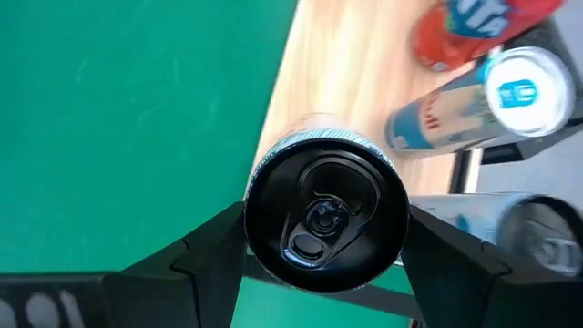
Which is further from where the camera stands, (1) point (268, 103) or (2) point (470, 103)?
(1) point (268, 103)

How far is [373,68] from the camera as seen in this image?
0.30m

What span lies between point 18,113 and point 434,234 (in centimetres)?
38.3

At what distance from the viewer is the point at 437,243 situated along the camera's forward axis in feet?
0.25

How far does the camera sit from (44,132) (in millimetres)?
291

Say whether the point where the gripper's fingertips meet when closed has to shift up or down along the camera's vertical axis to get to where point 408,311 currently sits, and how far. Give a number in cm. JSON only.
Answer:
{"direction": "down", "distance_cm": 5.6}

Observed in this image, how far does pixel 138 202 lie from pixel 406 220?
0.28 m

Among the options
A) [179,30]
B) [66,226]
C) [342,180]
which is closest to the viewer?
[342,180]

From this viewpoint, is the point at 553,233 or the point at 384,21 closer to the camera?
the point at 553,233

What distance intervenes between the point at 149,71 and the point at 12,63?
131 millimetres

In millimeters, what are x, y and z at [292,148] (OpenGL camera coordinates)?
(-1, 5, -92)

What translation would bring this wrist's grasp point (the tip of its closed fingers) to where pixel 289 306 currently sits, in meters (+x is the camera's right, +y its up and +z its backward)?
(-0.016, -0.131, -0.200)

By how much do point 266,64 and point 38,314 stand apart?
0.33 metres

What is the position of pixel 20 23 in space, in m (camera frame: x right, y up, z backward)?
(-0.279, 0.144, -0.298)

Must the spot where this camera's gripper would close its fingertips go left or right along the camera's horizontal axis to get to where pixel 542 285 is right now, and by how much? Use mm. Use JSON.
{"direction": "right", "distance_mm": 34}

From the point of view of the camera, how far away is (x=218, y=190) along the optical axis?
12.25 inches

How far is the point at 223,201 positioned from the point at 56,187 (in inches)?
6.44

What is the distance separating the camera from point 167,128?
1.015 ft

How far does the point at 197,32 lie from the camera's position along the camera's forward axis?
1.060 ft

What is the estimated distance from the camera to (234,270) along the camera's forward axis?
8.7 cm

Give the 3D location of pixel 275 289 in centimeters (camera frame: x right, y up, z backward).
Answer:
(-2.0, -13.1, -30.9)

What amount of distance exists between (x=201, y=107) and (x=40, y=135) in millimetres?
159

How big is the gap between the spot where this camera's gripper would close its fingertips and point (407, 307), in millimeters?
81

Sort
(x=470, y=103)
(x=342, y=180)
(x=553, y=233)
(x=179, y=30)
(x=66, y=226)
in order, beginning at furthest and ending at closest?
1. (x=179, y=30)
2. (x=66, y=226)
3. (x=470, y=103)
4. (x=553, y=233)
5. (x=342, y=180)

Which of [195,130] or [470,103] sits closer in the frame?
[470,103]

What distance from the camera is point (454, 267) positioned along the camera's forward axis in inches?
2.79

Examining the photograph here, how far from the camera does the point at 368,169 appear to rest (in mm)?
92
